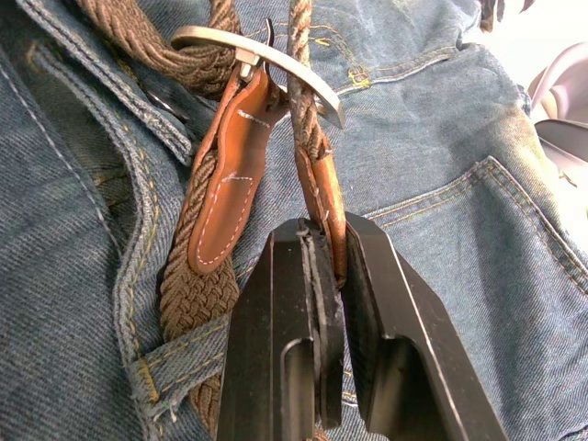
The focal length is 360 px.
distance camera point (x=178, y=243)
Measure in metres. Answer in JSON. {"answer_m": 0.098}
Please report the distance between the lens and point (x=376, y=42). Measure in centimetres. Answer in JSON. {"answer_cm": 25.4}
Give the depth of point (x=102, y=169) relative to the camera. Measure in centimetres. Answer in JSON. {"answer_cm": 10.9}
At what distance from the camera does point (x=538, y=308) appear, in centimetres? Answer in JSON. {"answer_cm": 20.5}
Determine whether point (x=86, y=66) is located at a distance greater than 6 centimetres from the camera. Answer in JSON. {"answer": true}
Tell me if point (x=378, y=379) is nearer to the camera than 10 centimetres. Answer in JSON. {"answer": true}
